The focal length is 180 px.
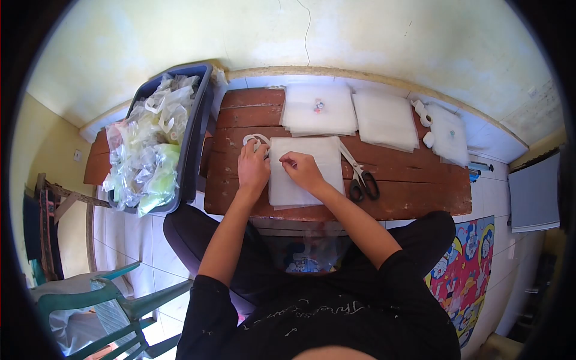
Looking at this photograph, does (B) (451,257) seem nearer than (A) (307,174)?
No

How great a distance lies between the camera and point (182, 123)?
40.3cm

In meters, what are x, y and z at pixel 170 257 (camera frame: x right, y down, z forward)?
(-0.626, 0.370, 0.761)

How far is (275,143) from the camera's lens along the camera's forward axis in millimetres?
533

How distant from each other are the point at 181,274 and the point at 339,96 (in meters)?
1.05

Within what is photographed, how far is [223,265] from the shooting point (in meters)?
0.32

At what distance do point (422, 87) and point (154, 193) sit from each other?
3.006 ft

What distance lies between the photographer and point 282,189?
0.50m

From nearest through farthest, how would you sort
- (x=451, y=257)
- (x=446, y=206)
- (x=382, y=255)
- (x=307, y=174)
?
(x=382, y=255) < (x=307, y=174) < (x=446, y=206) < (x=451, y=257)

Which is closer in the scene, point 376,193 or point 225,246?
point 225,246

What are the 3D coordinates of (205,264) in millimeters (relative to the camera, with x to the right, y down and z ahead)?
(-174, 156, 322)

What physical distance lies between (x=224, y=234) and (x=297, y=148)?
0.31 metres

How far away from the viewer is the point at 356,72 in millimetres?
514

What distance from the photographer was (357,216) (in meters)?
0.38

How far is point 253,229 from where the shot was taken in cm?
74.9

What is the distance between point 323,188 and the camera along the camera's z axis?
1.359ft

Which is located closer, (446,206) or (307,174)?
(307,174)

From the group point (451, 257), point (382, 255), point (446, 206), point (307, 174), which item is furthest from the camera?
point (451, 257)

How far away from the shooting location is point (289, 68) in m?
0.52

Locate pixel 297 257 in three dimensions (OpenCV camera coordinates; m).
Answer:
(0.029, 0.300, 0.745)

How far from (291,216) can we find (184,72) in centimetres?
59.6

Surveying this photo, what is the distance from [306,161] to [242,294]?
36.6cm

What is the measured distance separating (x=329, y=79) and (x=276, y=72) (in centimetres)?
18.1
